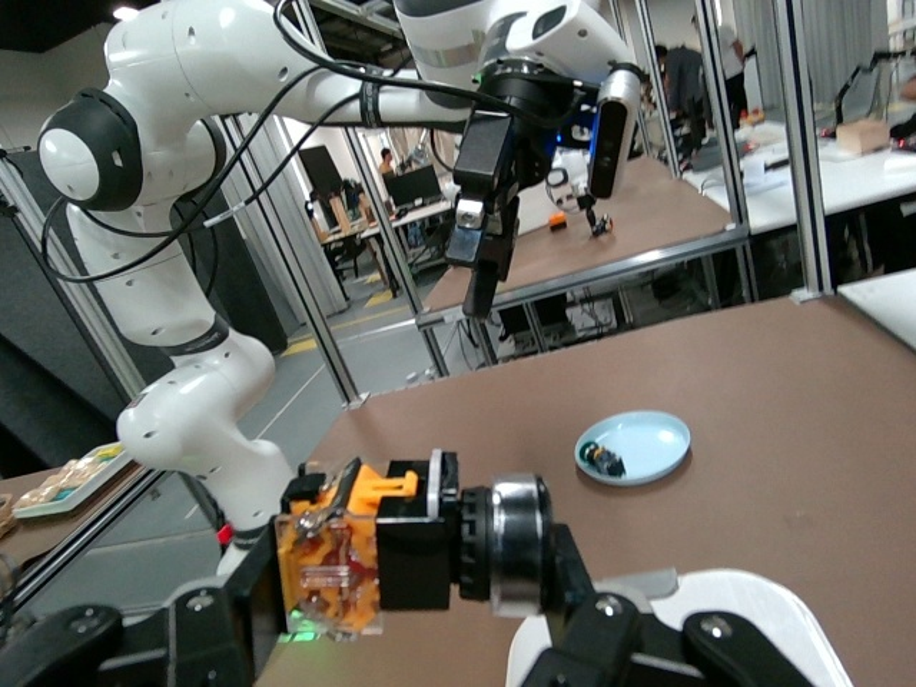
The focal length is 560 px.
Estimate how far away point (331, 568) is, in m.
0.131
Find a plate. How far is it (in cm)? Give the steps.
Pixel: (650, 440)
Edges: (576, 463), (688, 435)
Size in pixels = √((688 − 576)² + (463 − 435)²) = 115 px
Physical size ≈ 18.6 cm
Distance from the camera = focal length × physical size ÷ size in pixels = 560 × 18.6 ÷ 115 = 90.6 cm
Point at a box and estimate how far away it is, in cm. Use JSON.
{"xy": [860, 136], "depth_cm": 227.0}
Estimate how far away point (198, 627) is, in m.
0.105
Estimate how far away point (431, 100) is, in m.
0.560
